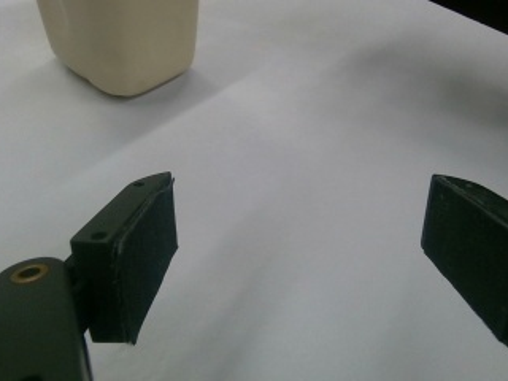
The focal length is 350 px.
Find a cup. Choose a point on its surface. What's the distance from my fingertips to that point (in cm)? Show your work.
Where the fingertips would meet: pixel (295, 196), depth ≈ 11.2 cm
Cup: pixel (119, 40), depth ≈ 20.0 cm
Ahead = object depth − fingertip depth = 20.0 − 11.2 = 8.8 cm
Right of the fingertips ≈ -9.5 cm
Down from the fingertips ≈ -9.0 cm
Distance = √(ahead² + right² + down²) = √(8.8² + (-9.5)² + (-9.0)²) = 15.8 cm
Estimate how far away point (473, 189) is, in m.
0.089
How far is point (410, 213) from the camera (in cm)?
23.1
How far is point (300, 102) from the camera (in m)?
0.281
